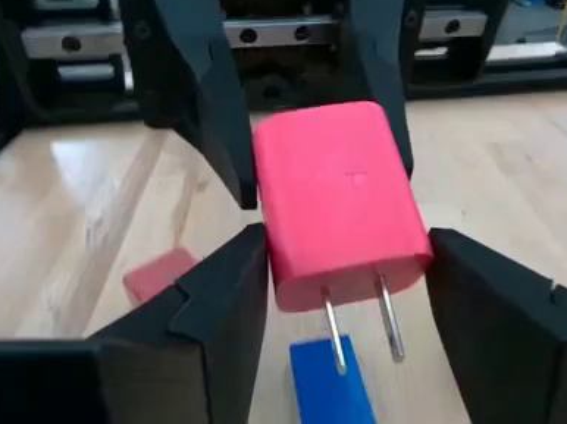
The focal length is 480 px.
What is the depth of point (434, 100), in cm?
55.5
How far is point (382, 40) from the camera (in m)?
0.138
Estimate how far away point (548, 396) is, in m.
0.061
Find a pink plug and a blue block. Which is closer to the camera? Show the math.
Pink plug: pixel (347, 234), depth ≈ 9.6 cm
Blue block: pixel (331, 393), depth ≈ 23.1 cm
Comparison: 9.6 < 23.1
Answer: pink plug
